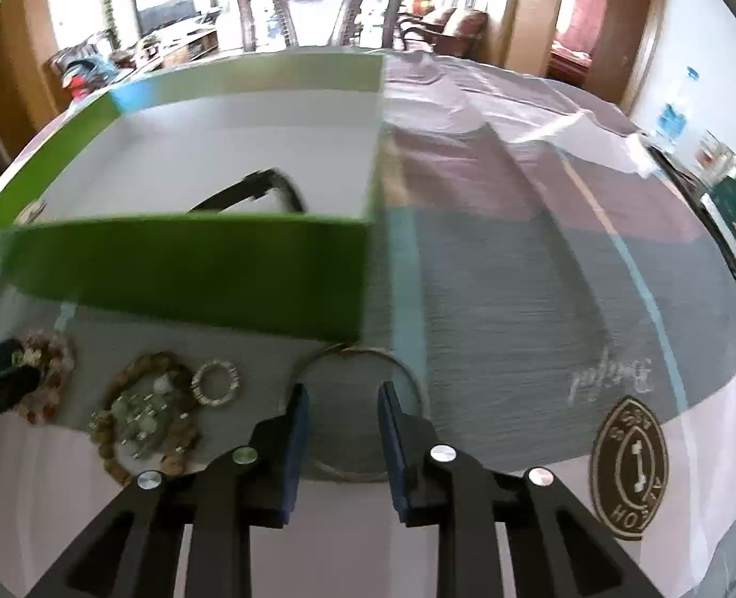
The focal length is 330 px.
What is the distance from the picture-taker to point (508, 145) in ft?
0.884

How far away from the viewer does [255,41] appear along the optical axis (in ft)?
2.158

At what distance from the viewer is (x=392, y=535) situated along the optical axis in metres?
0.102

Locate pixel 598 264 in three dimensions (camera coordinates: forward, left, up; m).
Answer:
(0.195, -0.168, 0.027)

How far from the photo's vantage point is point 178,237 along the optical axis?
0.307 ft

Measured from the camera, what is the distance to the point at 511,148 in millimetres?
266

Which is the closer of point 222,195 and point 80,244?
point 80,244

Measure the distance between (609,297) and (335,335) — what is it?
0.184 m

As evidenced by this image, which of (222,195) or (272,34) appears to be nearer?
(222,195)

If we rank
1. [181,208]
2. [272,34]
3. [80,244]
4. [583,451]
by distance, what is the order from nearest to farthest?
[80,244] < [583,451] < [181,208] < [272,34]

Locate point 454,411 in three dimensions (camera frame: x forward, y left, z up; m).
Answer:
(0.133, -0.038, -0.048)

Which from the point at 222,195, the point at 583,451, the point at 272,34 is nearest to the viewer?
the point at 583,451

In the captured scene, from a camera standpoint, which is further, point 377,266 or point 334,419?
point 377,266

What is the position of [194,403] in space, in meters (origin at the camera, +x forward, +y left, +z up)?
(0.124, 0.076, -0.046)

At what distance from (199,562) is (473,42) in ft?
8.566

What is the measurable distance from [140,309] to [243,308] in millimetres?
66

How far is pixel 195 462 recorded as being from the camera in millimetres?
110

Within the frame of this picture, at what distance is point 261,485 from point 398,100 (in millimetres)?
368

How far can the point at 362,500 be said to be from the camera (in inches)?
4.33

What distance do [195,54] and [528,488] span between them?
184.80 inches

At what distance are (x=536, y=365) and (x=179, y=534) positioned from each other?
162mm

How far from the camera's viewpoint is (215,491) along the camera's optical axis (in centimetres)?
5.6

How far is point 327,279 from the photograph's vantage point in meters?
0.108
